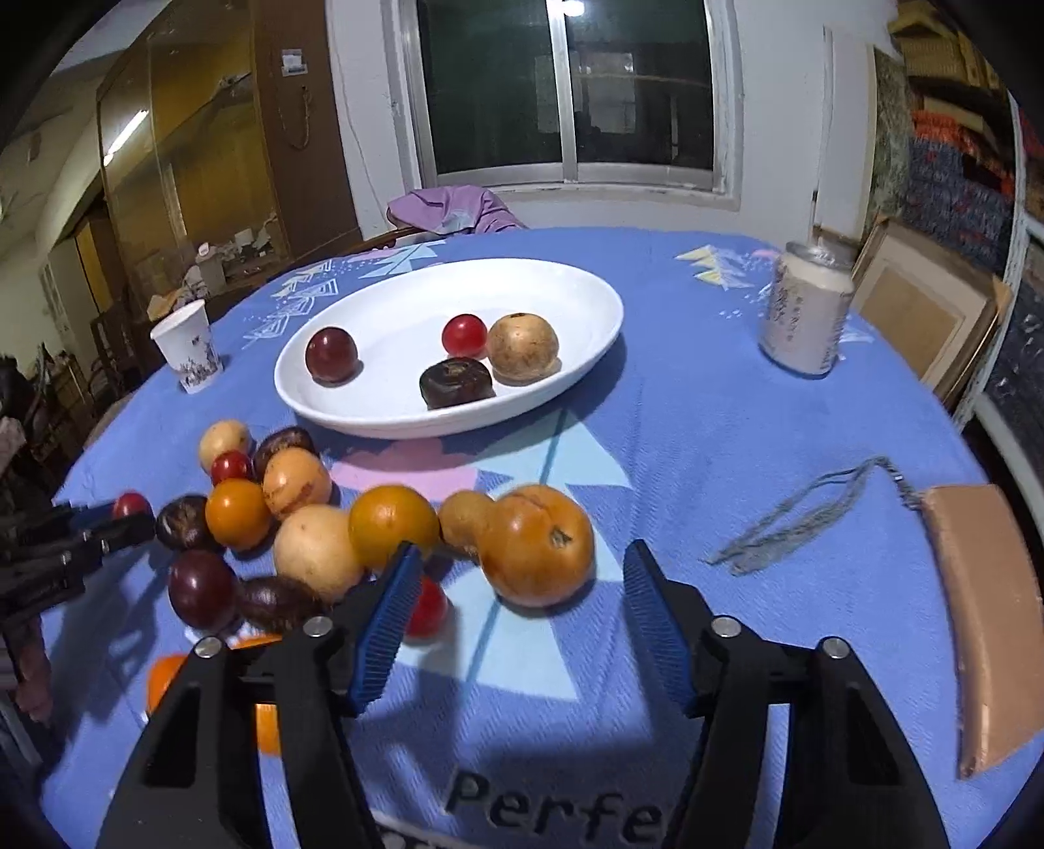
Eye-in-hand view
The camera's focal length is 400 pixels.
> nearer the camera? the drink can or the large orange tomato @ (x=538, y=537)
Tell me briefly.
The large orange tomato, it seems.
